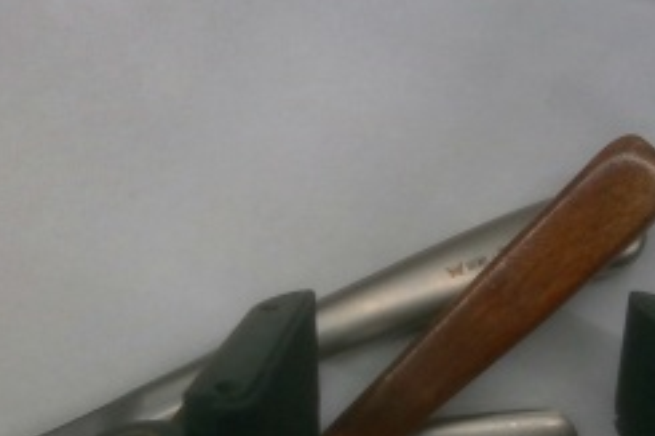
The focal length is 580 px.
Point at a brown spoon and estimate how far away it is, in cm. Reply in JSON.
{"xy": [618, 191], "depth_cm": 10.4}
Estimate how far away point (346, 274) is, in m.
0.13
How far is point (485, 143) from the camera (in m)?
0.13
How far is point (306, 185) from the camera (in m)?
0.13
